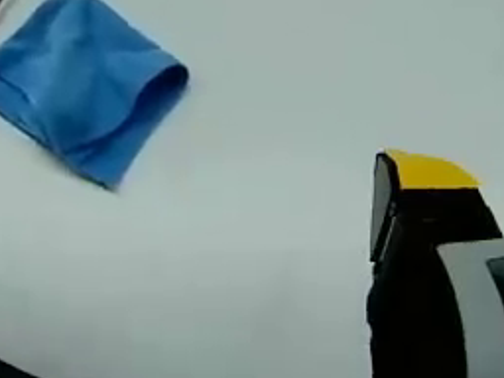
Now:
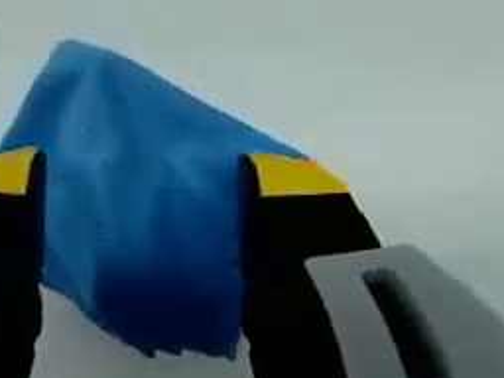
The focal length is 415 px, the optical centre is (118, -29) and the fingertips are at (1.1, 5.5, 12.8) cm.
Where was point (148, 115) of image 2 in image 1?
[103, 32]
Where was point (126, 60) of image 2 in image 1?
[101, 1]
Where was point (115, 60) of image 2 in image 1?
out of view
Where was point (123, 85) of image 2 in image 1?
[93, 12]
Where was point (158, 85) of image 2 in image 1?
[114, 17]
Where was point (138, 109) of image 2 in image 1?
[98, 27]
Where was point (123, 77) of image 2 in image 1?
[94, 8]
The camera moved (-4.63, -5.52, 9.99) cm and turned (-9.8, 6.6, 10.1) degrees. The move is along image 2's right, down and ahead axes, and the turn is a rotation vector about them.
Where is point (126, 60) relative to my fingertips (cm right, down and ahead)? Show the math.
Match in image 1: (101, 1)
Lens distortion: small
With the camera's turn undone = (101, 1) rotated by (9.8, -6.6, -10.1) degrees = (52, -63)
Parallax in y = -63 − 60 = -123 px
Pixels from centre = -63 − (-29) = -34 px
Depth = (focal length × move down − pixels from centre × move ahead) / parallax = (415 × (-5.52) − (-34) × 9.99) / (-123) = (-2290.8 − (-339.66)) / (-123) = -1951.14 / (-123) = 15.9 cm
Right of the camera = (x − centre x) × depth / focal length = (126 − 118) × 15.9 / 415 = 0.3 cm
Down from the camera = (y − centre y) × depth / focal length = (60 − (-29)) × 15.9 / 415 = 3.4 cm
Offset = (right, down, depth) − fingertips = (0.3, 3.4, 15.9) − (1.1, 5.5, 12.8) = (-0.8, -2.1, 3.1) cm
Between the fingers? no
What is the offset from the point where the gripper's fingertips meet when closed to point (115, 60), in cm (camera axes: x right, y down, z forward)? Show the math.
Match in image 1: out of view, so can't triangulate
Depth by eye ≈ 15.7 cm
Right of the camera = (x − centre x) × depth / focal length = (115 − 118) × 15.7 / 415 = -0.1 cm
Down from the camera = (y − centre y) × depth / focal length = (60 − (-29)) × 15.7 / 415 = 3.4 cm
Offset = (right, down, depth) − fingertips = (-0.1, 3.4, 15.7) − (1.1, 5.5, 12.8) = (-1.2, -2.1, 2.9) cm
Between the fingers? no
